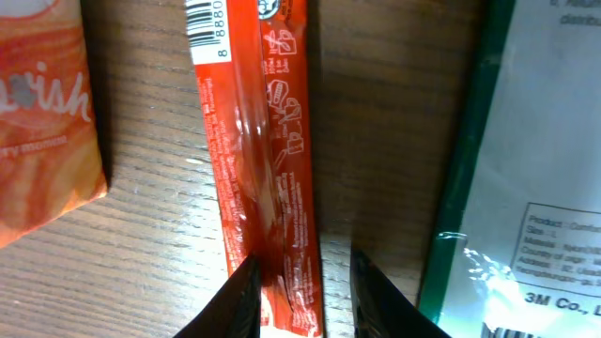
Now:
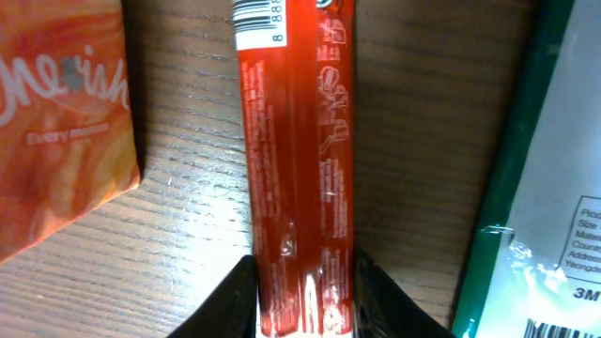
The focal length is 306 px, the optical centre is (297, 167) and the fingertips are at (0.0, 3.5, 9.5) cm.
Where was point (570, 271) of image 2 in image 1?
[520, 276]
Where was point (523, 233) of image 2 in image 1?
[476, 239]
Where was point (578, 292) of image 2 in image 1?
[529, 297]
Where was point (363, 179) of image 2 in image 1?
[324, 188]
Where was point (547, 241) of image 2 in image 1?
[498, 247]
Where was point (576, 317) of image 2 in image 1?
[528, 321]
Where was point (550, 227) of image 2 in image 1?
[501, 233]
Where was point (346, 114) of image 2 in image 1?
[300, 125]
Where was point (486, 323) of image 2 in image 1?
[445, 327]
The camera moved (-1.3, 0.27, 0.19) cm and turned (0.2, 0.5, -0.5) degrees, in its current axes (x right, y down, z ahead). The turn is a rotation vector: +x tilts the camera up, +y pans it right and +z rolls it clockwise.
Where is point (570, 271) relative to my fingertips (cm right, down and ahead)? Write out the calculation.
In image 1: (520, 276)
Lens distortion: small
With the camera's turn undone = (520, 276) rotated by (-0.2, -0.5, 0.5) degrees = (515, 278)
Shift in x = 515 − 570 = -55 px
Pixels from centre = 515 − 297 = 218 px
Depth = (focal length × move right − pixels from centre × move ahead) ÷ shift = (306 × (-1.3) − 218 × 0.19) ÷ (-55) = (-397.8 − 41.42) ÷ (-55) = -439.22 ÷ (-55) = 8.0 cm
Right of the camera = (x − centre x) × depth ÷ focal length = (570 − 297) × 8.0 ÷ 306 = 7.1 cm
Down from the camera = (y − centre y) × depth ÷ focal length = (271 − 167) × 8.0 ÷ 306 = 2.7 cm
Offset = (right, down, depth) − fingertips = (7.1, 2.7, 8.0) − (0.0, 3.5, 9.5) = (7.1, -0.8, -1.5) cm
Between the fingers? no
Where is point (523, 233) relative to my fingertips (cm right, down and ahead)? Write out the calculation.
In image 1: (476, 239)
Lens distortion: small
With the camera's turn undone = (476, 239) rotated by (-0.2, -0.5, 0.5) degrees = (472, 241)
Shift in x = 472 − 523 = -51 px
Pixels from centre = 472 − 297 = 175 px
Depth = (focal length × move right − pixels from centre × move ahead) ÷ shift = (306 × (-1.3) − 175 × 0.19) ÷ (-51) = (-397.8 − 33.25) ÷ (-51) = -431.05 ÷ (-51) = 8.5 cm
Right of the camera = (x − centre x) × depth ÷ focal length = (523 − 297) × 8.5 ÷ 306 = 6.3 cm
Down from the camera = (y − centre y) × depth ÷ focal length = (233 − 167) × 8.5 ÷ 306 = 1.8 cm
Offset = (right, down, depth) − fingertips = (6.3, 1.8, 8.5) − (0.0, 3.5, 9.5) = (6.3, -1.7, -1.0) cm
Between the fingers? no
